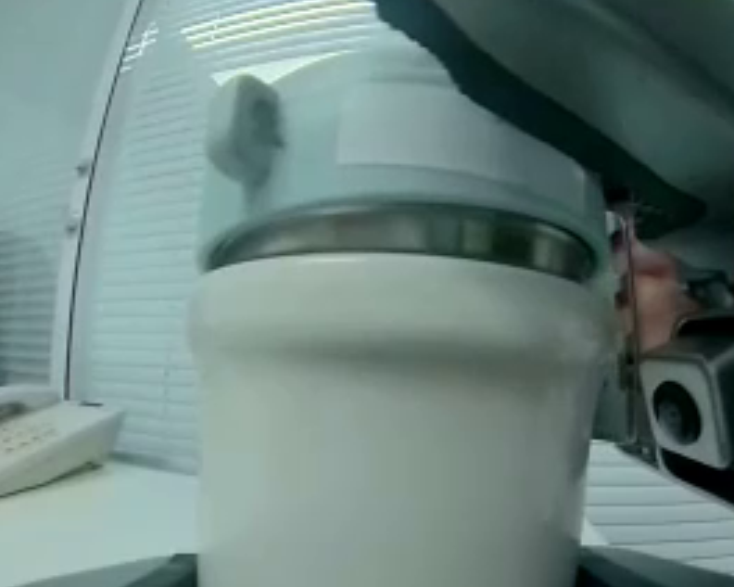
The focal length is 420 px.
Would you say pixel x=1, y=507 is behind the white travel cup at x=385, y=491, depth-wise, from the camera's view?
yes

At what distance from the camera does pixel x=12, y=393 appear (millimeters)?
403 millimeters

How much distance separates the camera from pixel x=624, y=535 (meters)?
0.369 meters

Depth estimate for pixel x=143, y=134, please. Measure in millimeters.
587 millimeters

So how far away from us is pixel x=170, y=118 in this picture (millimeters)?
583 millimeters

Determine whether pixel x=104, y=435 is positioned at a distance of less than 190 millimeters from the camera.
no

